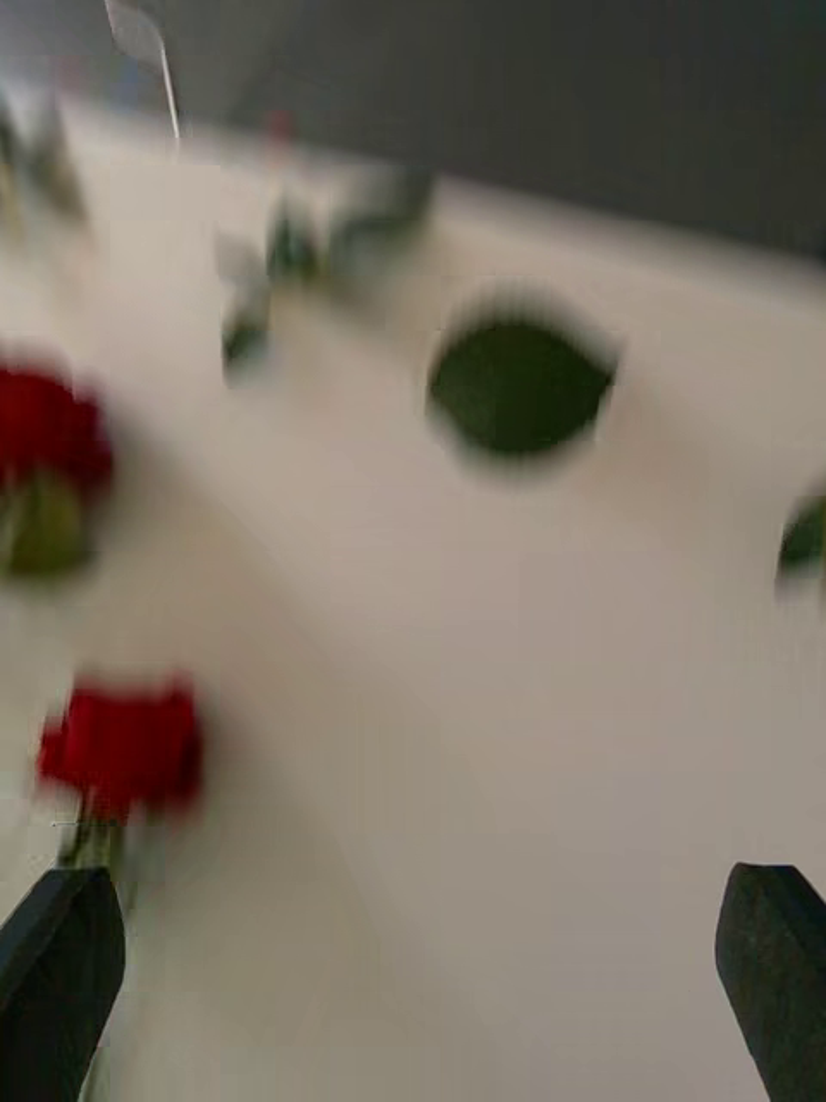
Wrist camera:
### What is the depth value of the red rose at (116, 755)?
33.0 centimetres

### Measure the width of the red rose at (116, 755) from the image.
8.1 centimetres

